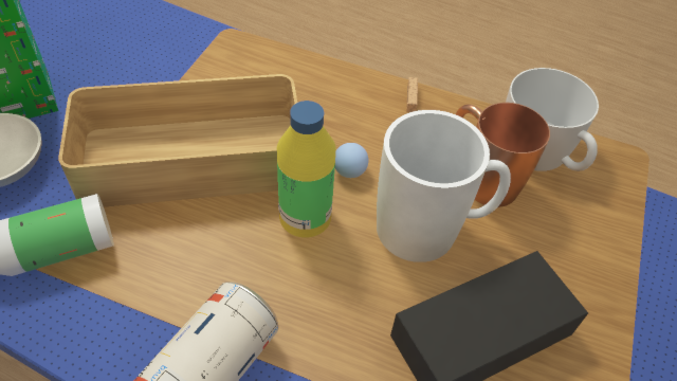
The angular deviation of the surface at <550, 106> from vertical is 7°.
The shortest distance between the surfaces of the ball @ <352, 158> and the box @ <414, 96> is 10.5 cm.
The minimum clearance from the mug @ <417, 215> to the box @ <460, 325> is 5.1 cm.
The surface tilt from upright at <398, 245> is 5°.
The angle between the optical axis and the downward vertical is 39°.
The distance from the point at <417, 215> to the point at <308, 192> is 10.6 cm.
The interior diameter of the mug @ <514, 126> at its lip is 7.1 cm.
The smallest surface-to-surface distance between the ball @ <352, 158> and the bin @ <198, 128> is 3.4 cm.
